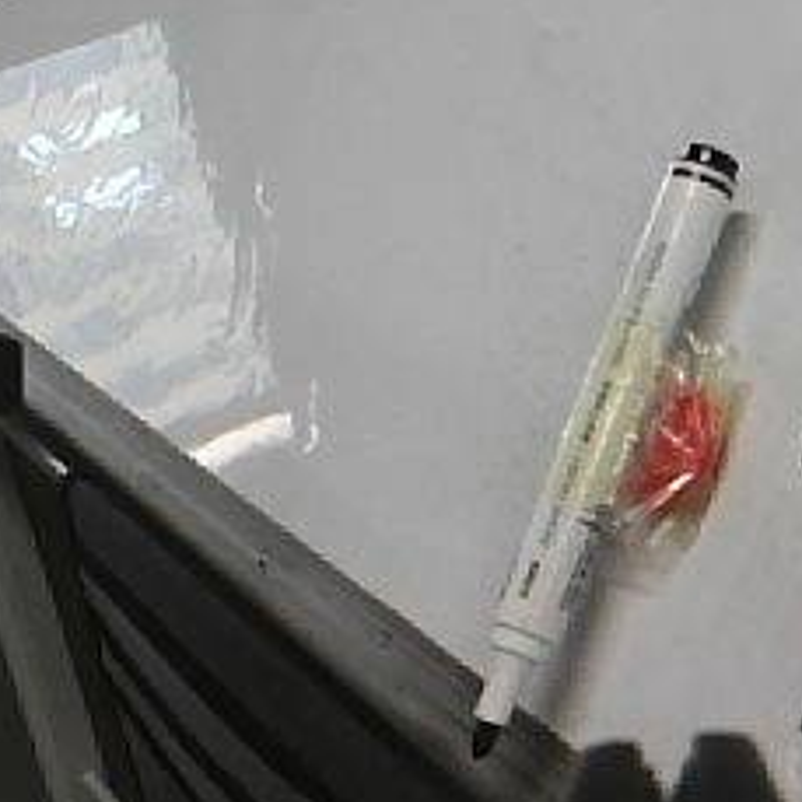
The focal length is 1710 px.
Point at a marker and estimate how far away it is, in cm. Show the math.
Position in the image: (555, 565)
Edge pixels: (484, 754), (710, 147)
Size in pixels = sqrt((710 - 484)**2 + (754 - 147)**2) = 648 px
Actual size ~ 14.1 cm
Depth = focal length * actual size / size in pixels = 1710 * 14.1 / 648 = 37.2 cm
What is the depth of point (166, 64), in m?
0.641
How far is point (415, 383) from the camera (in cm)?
45.5
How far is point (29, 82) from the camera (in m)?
0.729
